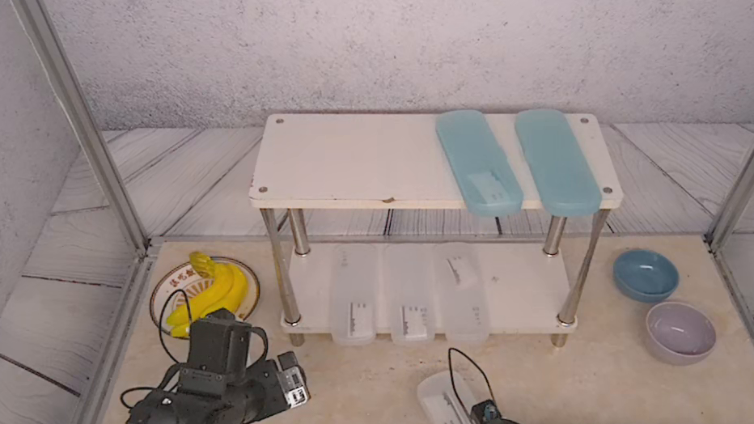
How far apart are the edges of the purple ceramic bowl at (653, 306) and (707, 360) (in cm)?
11.6
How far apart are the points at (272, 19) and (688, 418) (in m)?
0.917
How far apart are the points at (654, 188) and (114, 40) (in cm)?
99.0
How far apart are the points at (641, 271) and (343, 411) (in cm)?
61.7
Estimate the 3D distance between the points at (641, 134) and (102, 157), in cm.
97.0
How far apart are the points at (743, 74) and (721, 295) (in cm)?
39.6
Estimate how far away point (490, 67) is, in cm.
100.1
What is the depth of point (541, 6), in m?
0.923
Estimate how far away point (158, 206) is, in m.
1.216
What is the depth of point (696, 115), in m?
1.067
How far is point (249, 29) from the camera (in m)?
0.951
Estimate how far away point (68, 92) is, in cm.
99.3
